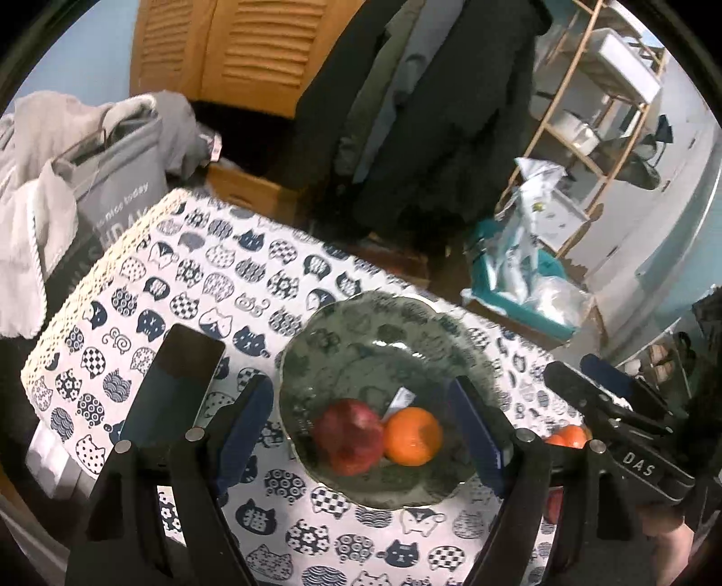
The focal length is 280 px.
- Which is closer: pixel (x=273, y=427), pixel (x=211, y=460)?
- pixel (x=211, y=460)
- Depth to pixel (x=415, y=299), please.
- 38.3 centimeters
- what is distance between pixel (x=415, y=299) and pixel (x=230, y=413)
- 32.8 centimeters
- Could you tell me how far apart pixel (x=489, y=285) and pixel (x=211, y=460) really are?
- 55.4 centimeters
